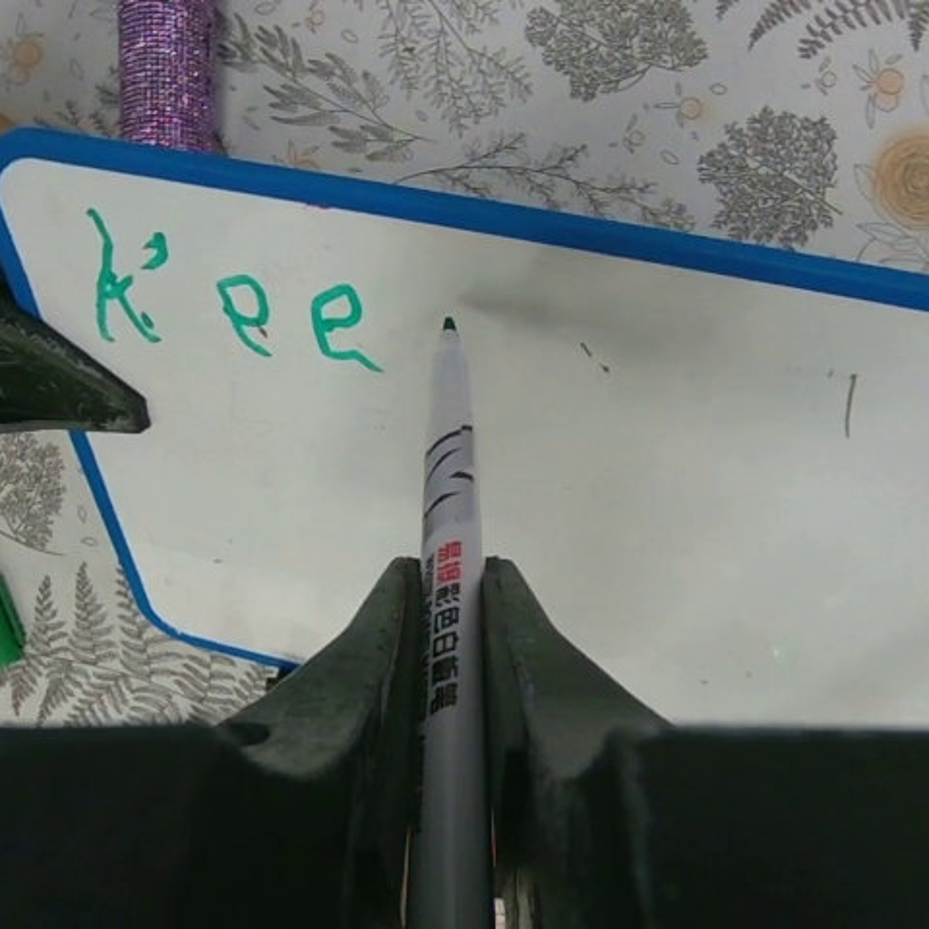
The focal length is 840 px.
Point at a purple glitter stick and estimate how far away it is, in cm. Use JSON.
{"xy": [161, 47], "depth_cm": 32.7}
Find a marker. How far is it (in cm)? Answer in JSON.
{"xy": [457, 633], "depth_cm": 12.0}
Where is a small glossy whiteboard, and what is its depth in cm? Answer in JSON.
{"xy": [839, 498], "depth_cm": 20.5}
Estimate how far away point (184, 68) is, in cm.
33.1
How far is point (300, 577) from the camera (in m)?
0.29
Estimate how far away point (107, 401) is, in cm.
23.7
